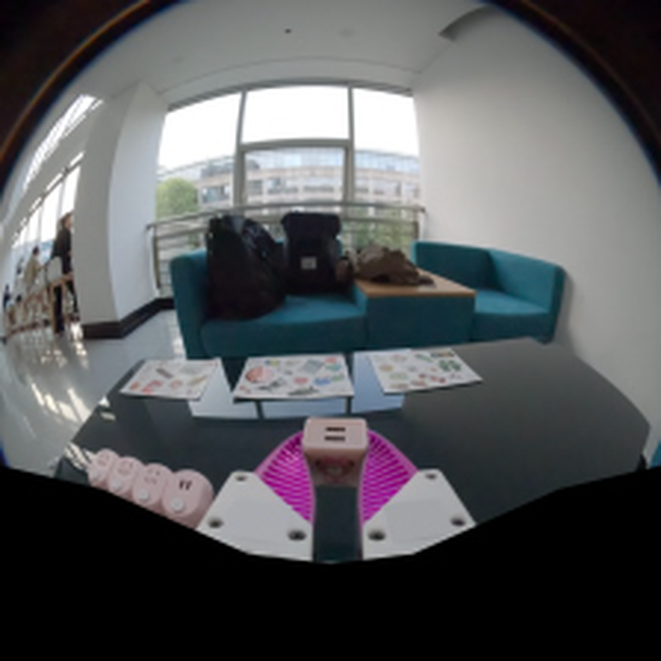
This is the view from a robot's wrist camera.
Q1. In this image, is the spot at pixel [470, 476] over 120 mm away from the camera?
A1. Yes

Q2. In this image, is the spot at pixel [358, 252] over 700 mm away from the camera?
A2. Yes

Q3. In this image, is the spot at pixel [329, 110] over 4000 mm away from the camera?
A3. No

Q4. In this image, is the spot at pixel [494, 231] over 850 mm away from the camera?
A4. Yes

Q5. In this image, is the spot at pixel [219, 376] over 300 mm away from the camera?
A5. Yes

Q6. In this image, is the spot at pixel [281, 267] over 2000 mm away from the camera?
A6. No

